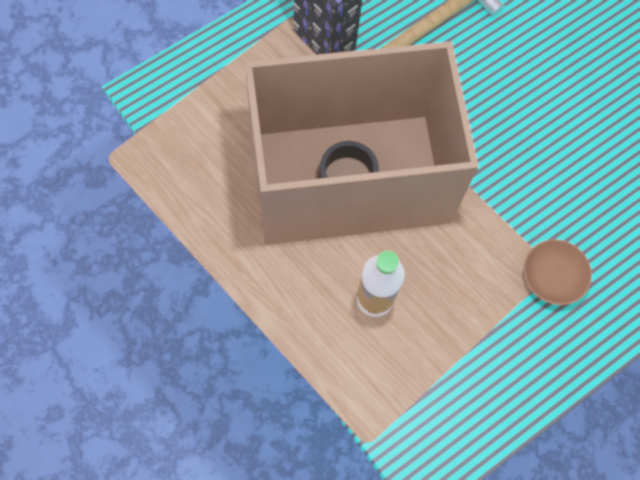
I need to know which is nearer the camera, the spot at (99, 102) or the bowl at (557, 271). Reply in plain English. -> That would be the bowl at (557, 271).
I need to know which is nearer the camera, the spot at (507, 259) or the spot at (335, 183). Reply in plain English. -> That would be the spot at (335, 183).
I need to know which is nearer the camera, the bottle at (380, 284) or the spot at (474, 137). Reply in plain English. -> That would be the bottle at (380, 284).
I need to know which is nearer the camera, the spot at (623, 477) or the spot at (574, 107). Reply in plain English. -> That would be the spot at (574, 107).
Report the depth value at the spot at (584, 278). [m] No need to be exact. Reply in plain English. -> Roughly 1.4 m from the viewpoint.
